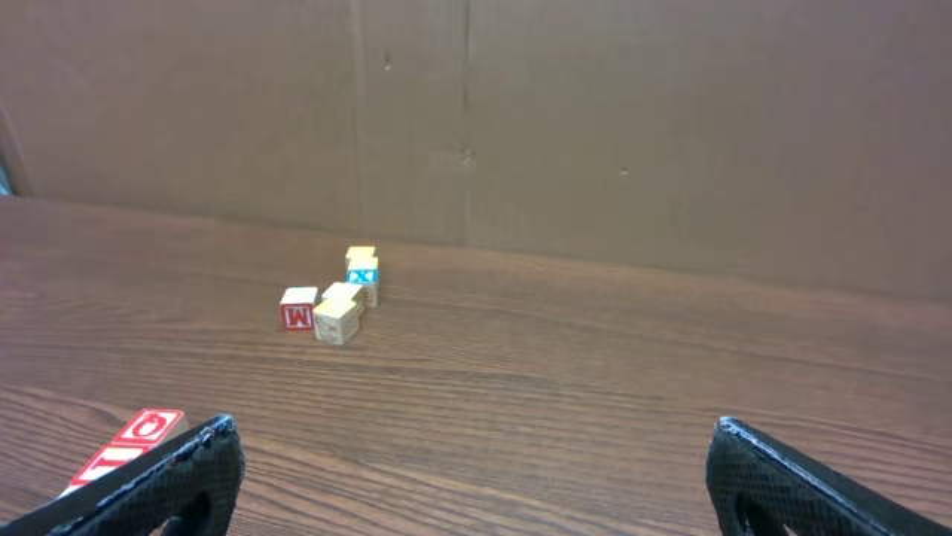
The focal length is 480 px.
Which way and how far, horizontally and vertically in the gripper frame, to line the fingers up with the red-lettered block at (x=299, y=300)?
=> left: 6.5 inches / down: 5.8 inches
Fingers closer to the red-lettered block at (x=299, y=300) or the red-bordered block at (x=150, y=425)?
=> the red-bordered block
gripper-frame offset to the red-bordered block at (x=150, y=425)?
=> left: 8.1 inches / down: 5.8 inches / forward: 6.4 inches
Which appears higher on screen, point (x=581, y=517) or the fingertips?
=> the fingertips
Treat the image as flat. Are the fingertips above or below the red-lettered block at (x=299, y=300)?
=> below
